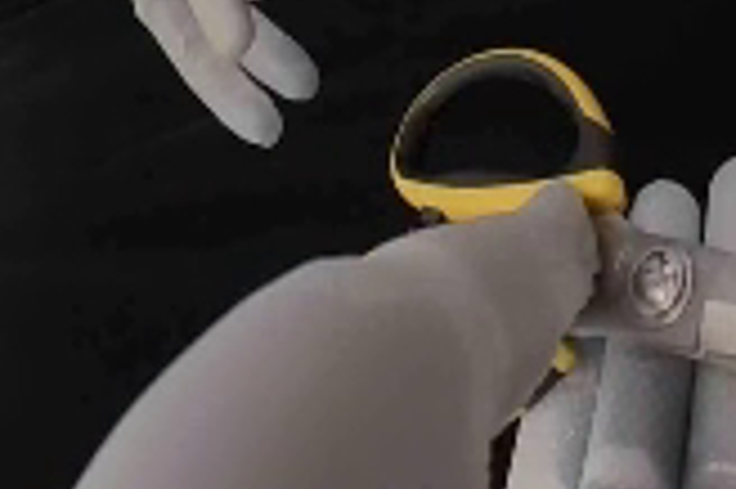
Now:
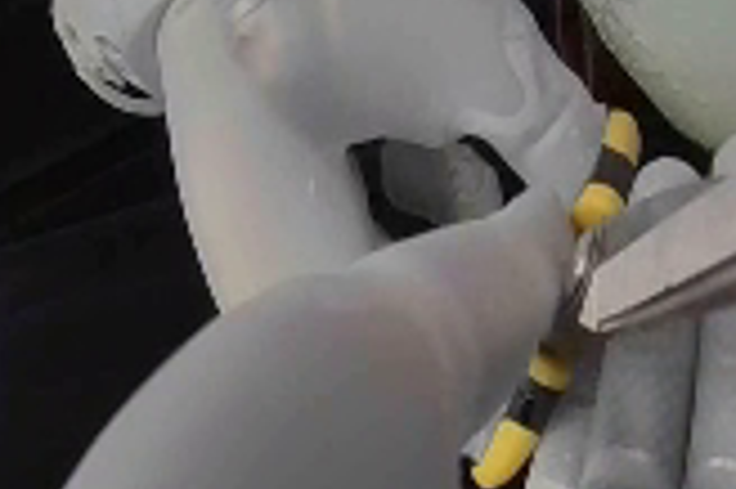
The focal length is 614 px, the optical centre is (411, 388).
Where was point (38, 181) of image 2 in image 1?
out of view
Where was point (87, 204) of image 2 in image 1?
out of view
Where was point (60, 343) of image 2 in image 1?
[66, 105]
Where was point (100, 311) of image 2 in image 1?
[105, 69]
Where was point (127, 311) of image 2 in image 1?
[131, 66]
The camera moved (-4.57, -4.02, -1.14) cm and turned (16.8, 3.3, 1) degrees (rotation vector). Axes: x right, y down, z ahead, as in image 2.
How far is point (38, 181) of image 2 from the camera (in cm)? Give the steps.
Same point in image 1: out of view, so can't triangulate
Estimated depth ≈ 127.5 cm
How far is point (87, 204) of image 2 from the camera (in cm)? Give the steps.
Same point in image 1: out of view, so can't triangulate
Estimated depth ≈ 123.3 cm
